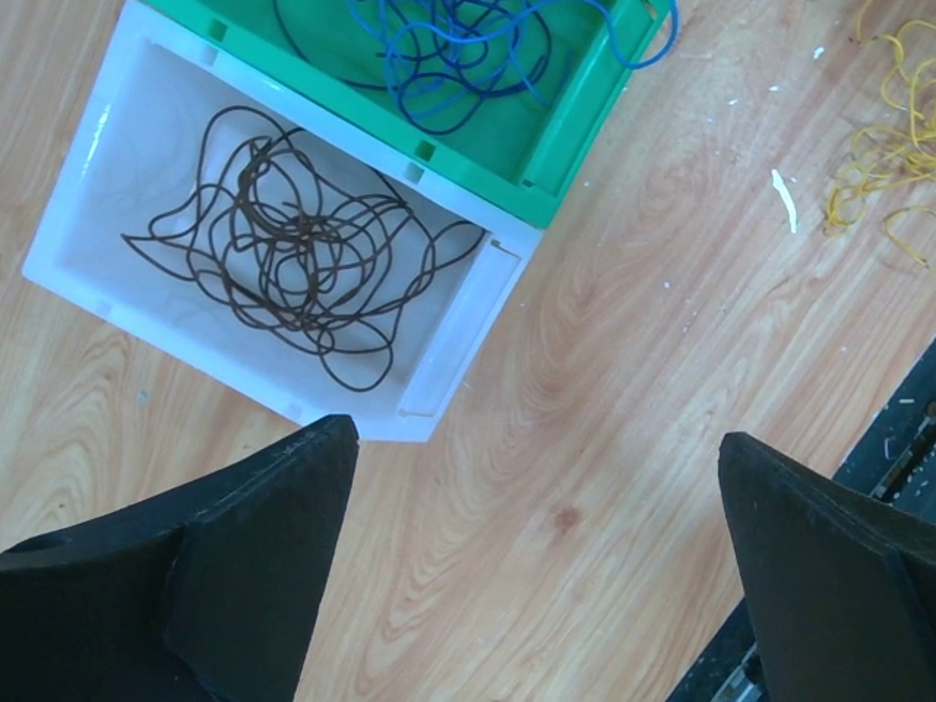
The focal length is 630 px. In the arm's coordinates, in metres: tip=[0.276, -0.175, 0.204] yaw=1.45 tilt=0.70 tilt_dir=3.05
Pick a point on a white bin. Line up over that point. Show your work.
White bin: pixel (171, 79)
Spot straight below the gripper: (550, 330)
Gap right in the image ≈ -0.161 m
Gap up in the image ≈ 0.111 m
Image right, in the arm's axes = (cos(yaw), sin(yaw)) = (cos(1.45), sin(1.45)) = (0.121, 0.993)
Image up, in the arm's axes = (-sin(yaw), cos(yaw)) = (-0.993, 0.121)
Move = gap right * image right + gap up * image up = -0.161 * (0.121, 0.993) + 0.111 * (-0.993, 0.121) = (-0.130, -0.146) m
Goal = tip + move = (0.276, -0.175) + (-0.130, -0.146) = (0.146, -0.321) m
Length of the move = sqrt((-0.130)^2 + (-0.146)^2) = 0.195 m
Lined up already (within 0.02 m)? 0.195 >= 0.02, so no
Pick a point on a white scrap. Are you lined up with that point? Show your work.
White scrap: pixel (778, 182)
Spot straight below the gripper: (550, 330)
Gap right in the image ≈ 0.115 m
Gap up in the image ≈ 0.079 m
Image right, in the arm's axes = (cos(yaw), sin(yaw)) = (cos(1.45), sin(1.45)) = (0.121, 0.993)
Image up, in the arm's axes = (-sin(yaw), cos(yaw)) = (-0.993, 0.121)
Move = gap right * image right + gap up * image up = 0.115 * (0.121, 0.993) + 0.079 * (-0.993, 0.121) = (-0.065, 0.124) m
Goal = tip + move = (0.276, -0.175) + (-0.065, 0.124) = (0.211, -0.051) m
Length of the move = sqrt((-0.065)^2 + 0.124^2) = 0.140 m
Lined up (within 0.02 m)? 0.140 >= 0.02, so no
